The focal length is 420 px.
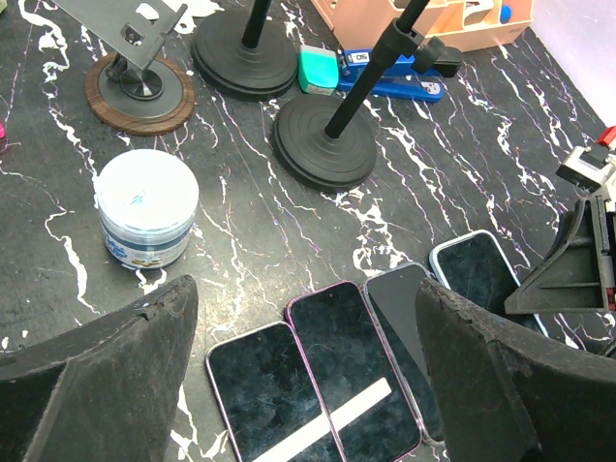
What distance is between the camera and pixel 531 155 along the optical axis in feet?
1.818

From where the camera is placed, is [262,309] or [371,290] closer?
[262,309]

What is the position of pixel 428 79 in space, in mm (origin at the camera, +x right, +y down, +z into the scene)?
(154, -192, 530)

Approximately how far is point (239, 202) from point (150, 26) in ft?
0.506

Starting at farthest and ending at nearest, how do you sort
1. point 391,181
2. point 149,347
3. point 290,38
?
point 290,38
point 391,181
point 149,347

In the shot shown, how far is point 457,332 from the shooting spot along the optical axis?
0.350 ft

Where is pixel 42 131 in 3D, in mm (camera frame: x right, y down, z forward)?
(-216, -81, 340)

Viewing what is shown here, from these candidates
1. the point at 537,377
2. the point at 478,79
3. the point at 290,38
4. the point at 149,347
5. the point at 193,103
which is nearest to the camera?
the point at 537,377

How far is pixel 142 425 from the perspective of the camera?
4.00 inches

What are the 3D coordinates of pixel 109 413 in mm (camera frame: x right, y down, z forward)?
(-40, 37, 85)

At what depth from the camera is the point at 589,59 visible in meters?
0.671

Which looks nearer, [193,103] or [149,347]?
[149,347]

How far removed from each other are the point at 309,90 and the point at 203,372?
30.3 cm

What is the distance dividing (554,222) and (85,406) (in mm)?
560

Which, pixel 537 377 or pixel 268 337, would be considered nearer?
pixel 537 377

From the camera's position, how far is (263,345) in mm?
321

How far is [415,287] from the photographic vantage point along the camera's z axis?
15.31 inches

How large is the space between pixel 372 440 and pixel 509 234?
11.32 inches

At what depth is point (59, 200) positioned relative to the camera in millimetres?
323

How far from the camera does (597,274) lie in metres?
0.353

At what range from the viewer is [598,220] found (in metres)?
0.349

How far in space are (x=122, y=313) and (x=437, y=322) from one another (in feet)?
0.286
